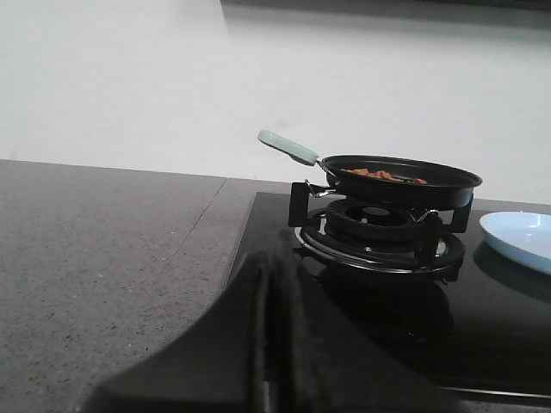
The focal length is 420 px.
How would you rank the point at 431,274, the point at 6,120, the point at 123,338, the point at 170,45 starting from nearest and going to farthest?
the point at 123,338 < the point at 431,274 < the point at 170,45 < the point at 6,120

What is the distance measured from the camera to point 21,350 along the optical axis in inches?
10.51

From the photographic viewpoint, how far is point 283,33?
0.701 meters

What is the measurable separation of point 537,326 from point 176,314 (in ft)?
0.907

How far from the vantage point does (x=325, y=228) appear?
469mm

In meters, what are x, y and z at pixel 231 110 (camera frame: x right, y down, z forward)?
(-0.079, -0.134, 0.739)

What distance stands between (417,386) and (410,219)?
378mm

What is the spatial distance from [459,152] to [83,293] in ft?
2.066

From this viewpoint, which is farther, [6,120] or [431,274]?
[6,120]

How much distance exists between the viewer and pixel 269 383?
0.085m

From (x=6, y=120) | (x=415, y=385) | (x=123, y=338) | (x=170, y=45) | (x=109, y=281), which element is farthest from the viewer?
(x=6, y=120)

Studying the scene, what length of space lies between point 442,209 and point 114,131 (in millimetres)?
585

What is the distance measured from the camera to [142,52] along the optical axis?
71.9 cm

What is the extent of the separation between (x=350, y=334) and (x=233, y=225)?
44.4cm

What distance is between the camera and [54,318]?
0.304m

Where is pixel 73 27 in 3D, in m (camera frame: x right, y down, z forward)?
(-0.339, -0.267, 0.714)

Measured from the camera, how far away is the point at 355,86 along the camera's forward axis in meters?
0.717

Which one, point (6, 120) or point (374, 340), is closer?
point (374, 340)

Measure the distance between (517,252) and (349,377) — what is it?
43.4 centimetres

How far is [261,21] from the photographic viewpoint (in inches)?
27.48

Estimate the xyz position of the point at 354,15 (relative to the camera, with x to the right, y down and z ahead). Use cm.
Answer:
(12.6, -27.8, 68.8)

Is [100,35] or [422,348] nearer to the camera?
[422,348]

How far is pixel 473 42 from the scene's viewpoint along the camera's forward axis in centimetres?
68.7
